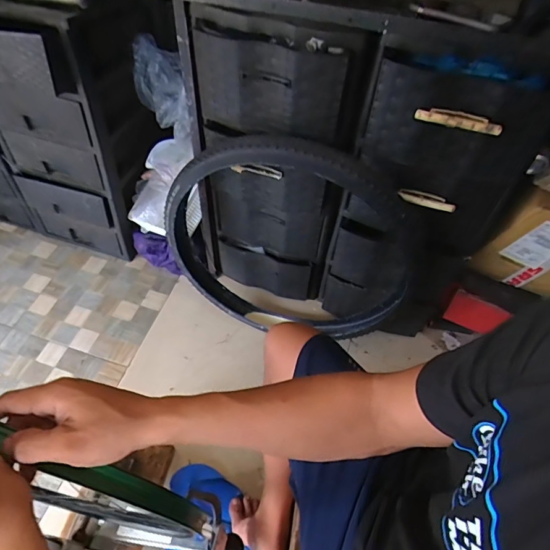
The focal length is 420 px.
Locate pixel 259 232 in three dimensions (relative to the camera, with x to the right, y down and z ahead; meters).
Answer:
(-0.043, -0.122, 1.175)

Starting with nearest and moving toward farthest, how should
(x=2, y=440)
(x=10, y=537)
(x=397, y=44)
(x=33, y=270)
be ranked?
(x=10, y=537)
(x=2, y=440)
(x=397, y=44)
(x=33, y=270)

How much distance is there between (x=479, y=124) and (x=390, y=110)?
0.503 ft

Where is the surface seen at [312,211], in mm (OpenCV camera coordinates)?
(92, -156, 1025)

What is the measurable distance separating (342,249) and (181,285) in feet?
1.929

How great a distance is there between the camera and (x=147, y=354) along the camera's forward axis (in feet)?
4.019

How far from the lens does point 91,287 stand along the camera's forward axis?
1.375 meters

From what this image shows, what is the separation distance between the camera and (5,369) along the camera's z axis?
1203 mm

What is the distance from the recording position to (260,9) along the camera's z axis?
0.704 m

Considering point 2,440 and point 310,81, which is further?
point 310,81

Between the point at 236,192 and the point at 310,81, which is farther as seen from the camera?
the point at 236,192

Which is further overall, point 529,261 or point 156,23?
point 156,23

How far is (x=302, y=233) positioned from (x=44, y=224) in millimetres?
948

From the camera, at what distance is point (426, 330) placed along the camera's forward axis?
133.2 centimetres

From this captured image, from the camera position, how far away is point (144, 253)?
4.393 feet

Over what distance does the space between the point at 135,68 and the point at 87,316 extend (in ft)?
2.444

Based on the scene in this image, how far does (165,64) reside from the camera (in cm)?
112.4

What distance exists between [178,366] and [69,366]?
1.059 ft

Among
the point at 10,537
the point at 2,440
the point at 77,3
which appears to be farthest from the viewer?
the point at 77,3

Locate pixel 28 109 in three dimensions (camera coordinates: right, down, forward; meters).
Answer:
(-0.637, -0.426, 1.054)

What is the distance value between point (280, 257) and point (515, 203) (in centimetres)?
60.3

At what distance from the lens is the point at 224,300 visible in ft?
4.173

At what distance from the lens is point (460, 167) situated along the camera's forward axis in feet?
2.605
